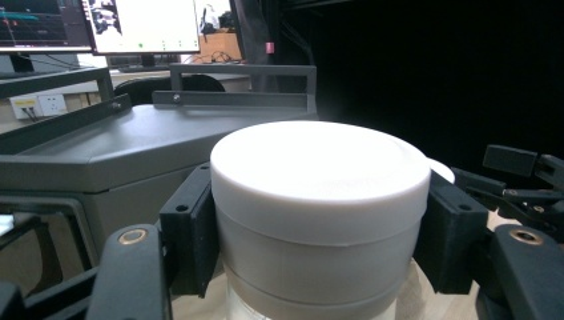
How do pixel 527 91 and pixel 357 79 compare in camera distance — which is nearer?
pixel 527 91

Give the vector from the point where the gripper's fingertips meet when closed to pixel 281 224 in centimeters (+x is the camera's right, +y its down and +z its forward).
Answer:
(-1.0, 0.6, -5.1)

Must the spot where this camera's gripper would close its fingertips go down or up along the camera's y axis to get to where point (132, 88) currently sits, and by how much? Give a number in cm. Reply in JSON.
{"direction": "up", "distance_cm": 23.7}

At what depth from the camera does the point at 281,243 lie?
6.5cm

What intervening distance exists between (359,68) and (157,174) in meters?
1.39

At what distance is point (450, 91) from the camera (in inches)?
44.55

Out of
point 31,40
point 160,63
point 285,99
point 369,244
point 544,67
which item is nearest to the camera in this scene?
point 369,244

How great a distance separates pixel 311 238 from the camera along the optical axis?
0.06 m

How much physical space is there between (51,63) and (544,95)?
7.067 feet

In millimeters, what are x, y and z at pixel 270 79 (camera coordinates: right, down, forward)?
(-62, -441, 1570)

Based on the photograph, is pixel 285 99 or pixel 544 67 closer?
pixel 285 99

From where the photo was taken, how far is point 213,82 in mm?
1083

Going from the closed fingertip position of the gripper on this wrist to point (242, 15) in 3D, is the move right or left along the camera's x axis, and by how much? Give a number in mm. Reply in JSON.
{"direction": "left", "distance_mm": 215}

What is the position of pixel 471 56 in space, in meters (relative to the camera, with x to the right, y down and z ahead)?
(0.689, -0.379, 1.046)

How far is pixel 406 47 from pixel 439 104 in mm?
282

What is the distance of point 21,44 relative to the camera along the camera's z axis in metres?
1.35

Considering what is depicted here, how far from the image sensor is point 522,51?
0.93 metres

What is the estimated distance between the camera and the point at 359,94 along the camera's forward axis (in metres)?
1.48

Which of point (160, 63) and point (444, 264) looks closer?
point (444, 264)

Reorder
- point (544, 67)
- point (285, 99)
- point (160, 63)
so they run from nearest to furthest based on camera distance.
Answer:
point (285, 99), point (544, 67), point (160, 63)

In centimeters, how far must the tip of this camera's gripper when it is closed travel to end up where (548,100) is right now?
117.5

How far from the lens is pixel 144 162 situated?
0.698 feet

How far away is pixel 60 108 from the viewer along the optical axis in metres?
1.26

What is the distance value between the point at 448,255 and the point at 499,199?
0.843ft

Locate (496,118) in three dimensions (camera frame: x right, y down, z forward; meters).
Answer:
(0.770, -0.154, 1.030)

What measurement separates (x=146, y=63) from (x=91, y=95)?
516 millimetres

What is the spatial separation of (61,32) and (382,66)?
1582 millimetres
